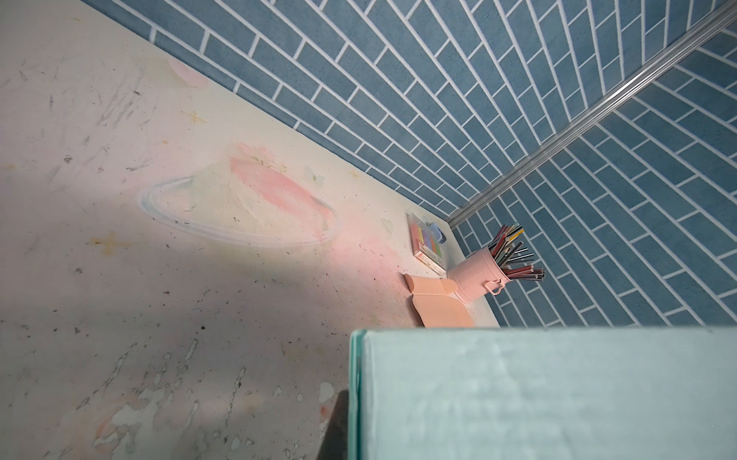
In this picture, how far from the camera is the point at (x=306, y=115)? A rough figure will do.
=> 0.55 metres
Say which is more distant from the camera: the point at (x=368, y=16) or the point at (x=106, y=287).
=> the point at (x=368, y=16)
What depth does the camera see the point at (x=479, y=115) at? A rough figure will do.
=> 0.65 metres
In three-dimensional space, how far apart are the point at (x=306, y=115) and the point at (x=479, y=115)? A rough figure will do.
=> 0.43 metres
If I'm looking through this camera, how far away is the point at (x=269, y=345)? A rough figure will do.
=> 0.26 metres
